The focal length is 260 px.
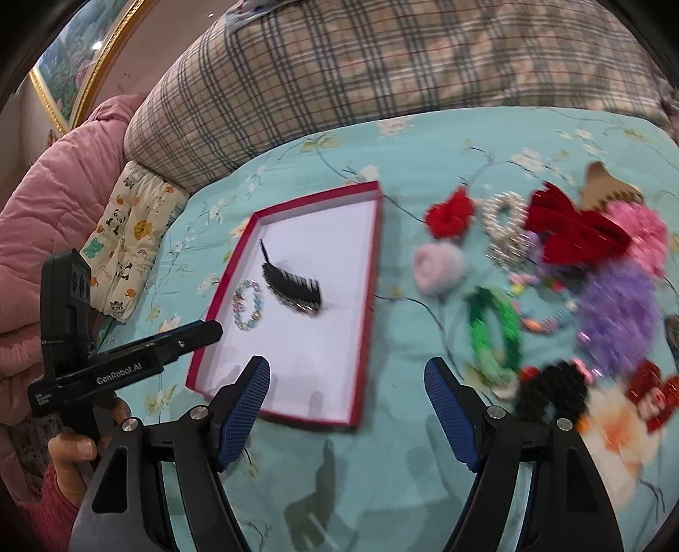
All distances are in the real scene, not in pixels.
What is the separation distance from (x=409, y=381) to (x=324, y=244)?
0.202 m

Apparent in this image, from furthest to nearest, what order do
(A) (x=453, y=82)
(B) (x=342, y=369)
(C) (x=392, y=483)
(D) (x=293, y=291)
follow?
(A) (x=453, y=82)
(D) (x=293, y=291)
(B) (x=342, y=369)
(C) (x=392, y=483)

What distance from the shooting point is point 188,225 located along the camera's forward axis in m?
0.536

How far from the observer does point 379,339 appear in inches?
8.82

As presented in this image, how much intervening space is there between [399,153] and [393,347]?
0.280m

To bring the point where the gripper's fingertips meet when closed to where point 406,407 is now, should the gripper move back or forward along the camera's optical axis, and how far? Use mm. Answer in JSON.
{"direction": "forward", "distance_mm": 43}

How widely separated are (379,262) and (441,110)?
12.62 inches

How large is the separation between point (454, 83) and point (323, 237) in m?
0.354

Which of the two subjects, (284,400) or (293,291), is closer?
(284,400)

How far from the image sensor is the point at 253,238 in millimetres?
390

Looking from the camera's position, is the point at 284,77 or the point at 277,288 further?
the point at 284,77

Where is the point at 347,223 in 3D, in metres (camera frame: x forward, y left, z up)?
(0.330, -0.003, 0.087)

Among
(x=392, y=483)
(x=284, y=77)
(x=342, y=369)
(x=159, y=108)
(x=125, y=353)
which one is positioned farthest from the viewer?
(x=159, y=108)

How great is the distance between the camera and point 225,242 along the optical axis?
439 mm

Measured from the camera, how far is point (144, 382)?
1.077 feet

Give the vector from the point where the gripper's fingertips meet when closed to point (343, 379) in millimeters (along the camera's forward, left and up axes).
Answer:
(89, 2, -40)

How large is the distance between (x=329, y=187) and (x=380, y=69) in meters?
0.241

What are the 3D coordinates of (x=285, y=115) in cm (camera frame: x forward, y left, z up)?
(41.6, 11.4, 34.0)

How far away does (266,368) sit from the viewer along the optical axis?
0.358 feet

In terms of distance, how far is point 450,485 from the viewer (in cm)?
11.8

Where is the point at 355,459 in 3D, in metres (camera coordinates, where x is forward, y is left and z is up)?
(0.164, -0.008, -0.124)

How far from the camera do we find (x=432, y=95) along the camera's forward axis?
336mm

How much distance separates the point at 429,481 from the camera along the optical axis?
126 mm

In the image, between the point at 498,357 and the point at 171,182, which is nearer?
the point at 498,357

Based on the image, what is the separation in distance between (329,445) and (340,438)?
0.037 feet

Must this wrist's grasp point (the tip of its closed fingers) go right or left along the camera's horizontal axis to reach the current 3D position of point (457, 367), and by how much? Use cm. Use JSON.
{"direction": "right", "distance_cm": 8.1}

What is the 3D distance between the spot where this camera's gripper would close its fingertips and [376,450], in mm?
85
